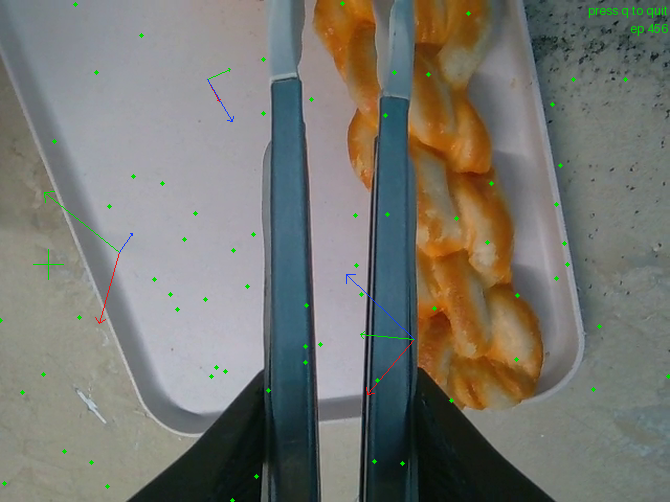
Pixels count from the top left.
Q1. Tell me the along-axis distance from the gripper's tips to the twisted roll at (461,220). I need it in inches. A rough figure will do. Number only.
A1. 4

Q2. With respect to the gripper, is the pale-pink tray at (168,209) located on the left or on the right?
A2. left

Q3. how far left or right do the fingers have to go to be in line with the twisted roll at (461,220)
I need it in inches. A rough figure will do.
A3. 2 to the right

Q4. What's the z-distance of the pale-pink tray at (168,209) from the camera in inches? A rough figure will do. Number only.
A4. 10

